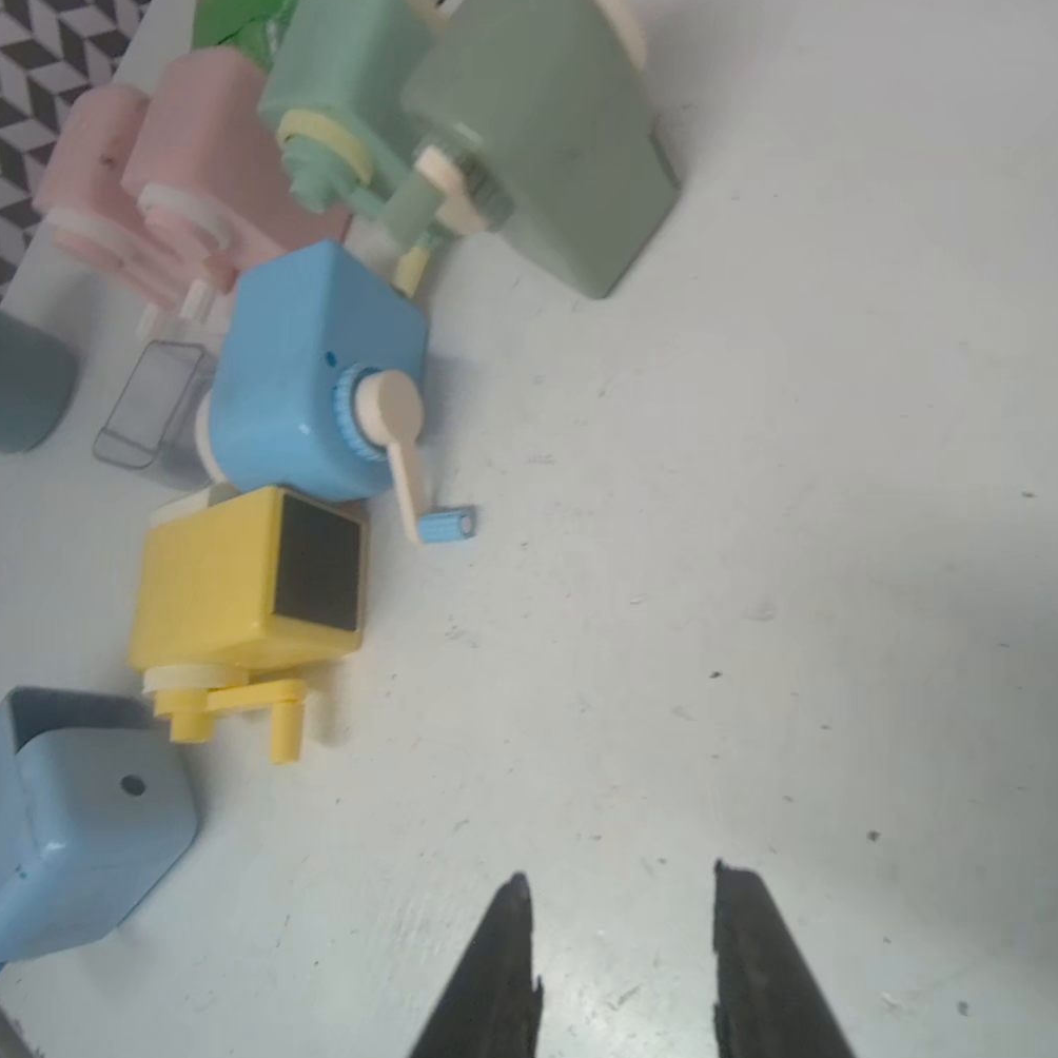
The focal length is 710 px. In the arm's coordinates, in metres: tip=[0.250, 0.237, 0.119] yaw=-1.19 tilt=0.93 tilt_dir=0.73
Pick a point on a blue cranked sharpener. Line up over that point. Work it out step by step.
Blue cranked sharpener: at (318, 370)
Spot straight below the gripper: (751, 855)
Error right in the image ≈ -0.127 m
Error up in the image ≈ 0.141 m
Image right, in the arm's axes = (cos(yaw), sin(yaw)) = (cos(-1.19), sin(-1.19)) = (0.372, -0.928)
Image up, in the arm's axes = (-sin(yaw), cos(yaw)) = (0.928, 0.372)
Move = error right · image right + error up · image up = -0.127 · (0.372, -0.928) + 0.141 · (0.928, 0.372) = (0.084, 0.170) m
Goal = tip + move = (0.250, 0.237) + (0.084, 0.170) = (0.334, 0.407) m
Length of the move = √(0.084² + 0.170²) = 0.190 m
Lined up to begin with (within 0.02 m)? 0.190 ≥ 0.02, so no
